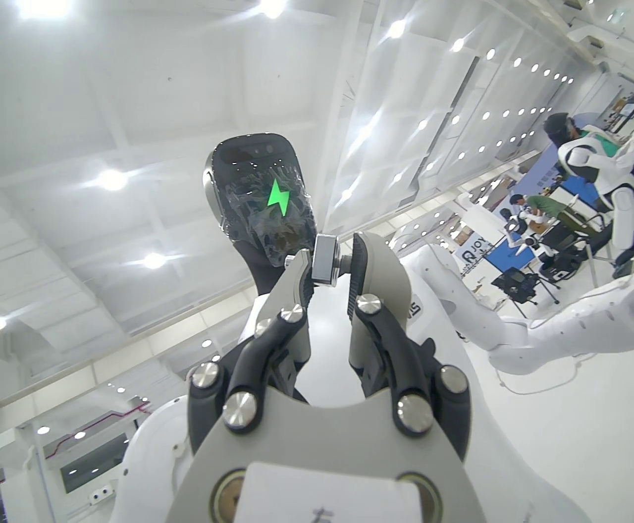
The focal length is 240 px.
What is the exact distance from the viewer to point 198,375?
6.9 cm

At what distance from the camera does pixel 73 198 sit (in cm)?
235.7

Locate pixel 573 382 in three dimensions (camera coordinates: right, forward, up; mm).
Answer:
(2033, 1802, -1081)

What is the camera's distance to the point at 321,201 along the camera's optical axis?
4.496 m

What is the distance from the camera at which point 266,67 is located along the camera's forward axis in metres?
2.572

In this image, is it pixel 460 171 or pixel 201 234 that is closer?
pixel 201 234

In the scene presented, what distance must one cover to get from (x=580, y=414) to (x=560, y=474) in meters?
0.489

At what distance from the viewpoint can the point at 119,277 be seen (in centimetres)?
320.9

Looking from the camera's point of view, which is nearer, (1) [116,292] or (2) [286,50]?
(2) [286,50]

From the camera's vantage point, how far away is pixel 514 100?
5.174 metres

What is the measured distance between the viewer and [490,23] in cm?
347.6

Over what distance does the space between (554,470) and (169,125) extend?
4329 mm

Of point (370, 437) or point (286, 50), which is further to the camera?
point (286, 50)

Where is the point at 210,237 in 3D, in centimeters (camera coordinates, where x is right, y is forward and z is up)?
(-175.3, 358.9, 20.3)

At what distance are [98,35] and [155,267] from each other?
2753 mm

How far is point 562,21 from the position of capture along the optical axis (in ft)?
12.260

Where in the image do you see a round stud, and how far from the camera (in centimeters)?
(324, 266), 11.9 centimeters

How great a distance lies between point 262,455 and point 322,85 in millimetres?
3664
